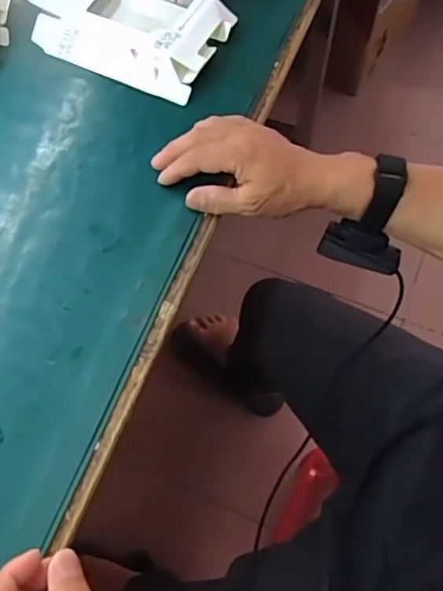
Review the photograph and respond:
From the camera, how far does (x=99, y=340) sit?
0.480 meters

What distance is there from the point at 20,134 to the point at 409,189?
371 millimetres

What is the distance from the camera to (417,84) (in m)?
1.744

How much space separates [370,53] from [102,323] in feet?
4.421

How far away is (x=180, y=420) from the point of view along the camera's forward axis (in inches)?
46.73

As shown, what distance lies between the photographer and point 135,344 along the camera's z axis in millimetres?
480

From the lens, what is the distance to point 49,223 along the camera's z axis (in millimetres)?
522

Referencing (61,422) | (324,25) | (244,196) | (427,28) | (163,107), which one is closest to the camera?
(61,422)

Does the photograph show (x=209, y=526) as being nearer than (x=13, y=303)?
No

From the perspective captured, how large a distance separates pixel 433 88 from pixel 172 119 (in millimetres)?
1483

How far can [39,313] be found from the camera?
490mm

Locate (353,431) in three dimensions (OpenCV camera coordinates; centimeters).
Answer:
(14.4, 14.9, 66.7)

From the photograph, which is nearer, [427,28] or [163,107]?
[163,107]

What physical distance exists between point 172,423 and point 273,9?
2.655 ft

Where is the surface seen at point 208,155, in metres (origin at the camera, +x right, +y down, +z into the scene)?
(-0.012, -0.121, 0.496)

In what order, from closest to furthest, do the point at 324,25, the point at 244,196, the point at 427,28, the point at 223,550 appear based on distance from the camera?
the point at 244,196 < the point at 223,550 < the point at 324,25 < the point at 427,28

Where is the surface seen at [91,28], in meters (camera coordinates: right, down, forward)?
(-0.134, -0.276, 0.581)

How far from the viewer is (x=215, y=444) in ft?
3.892

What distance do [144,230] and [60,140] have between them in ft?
0.441

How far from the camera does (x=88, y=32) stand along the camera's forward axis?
1.905 ft

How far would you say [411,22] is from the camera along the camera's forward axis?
1.524m

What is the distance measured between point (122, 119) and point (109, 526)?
823mm

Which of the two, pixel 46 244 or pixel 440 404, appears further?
pixel 440 404
